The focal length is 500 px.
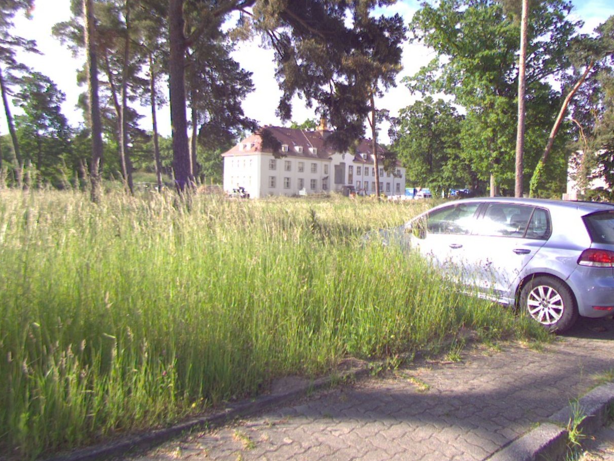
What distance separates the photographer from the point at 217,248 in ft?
13.7

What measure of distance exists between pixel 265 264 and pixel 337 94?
22.4 ft

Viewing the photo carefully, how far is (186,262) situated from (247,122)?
28.1 ft

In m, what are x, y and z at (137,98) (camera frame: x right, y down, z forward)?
(-17.56, -13.19, 52.98)

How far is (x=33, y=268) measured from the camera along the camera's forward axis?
130 inches

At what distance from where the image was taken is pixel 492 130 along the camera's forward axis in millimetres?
52407

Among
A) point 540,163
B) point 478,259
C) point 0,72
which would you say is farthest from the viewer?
point 540,163

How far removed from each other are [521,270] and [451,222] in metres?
0.98

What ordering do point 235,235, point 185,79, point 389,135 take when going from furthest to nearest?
point 389,135, point 185,79, point 235,235

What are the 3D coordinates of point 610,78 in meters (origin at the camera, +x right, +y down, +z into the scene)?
(29.23, -14.03, 46.09)

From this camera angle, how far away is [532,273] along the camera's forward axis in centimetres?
592

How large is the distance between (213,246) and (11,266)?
63.0 inches

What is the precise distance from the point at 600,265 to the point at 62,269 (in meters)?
5.07

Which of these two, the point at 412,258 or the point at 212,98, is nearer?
the point at 412,258

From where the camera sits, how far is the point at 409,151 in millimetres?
77417

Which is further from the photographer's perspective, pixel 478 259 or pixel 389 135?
pixel 389 135

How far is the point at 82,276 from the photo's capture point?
4137 millimetres

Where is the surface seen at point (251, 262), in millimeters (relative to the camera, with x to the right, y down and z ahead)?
(-504, 273, 4665)

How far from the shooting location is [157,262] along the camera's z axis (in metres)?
4.29

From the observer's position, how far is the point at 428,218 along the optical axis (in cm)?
603

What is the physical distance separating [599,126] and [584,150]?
2622 mm

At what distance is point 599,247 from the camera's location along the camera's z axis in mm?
5285

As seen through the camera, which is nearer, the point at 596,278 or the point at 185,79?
the point at 596,278
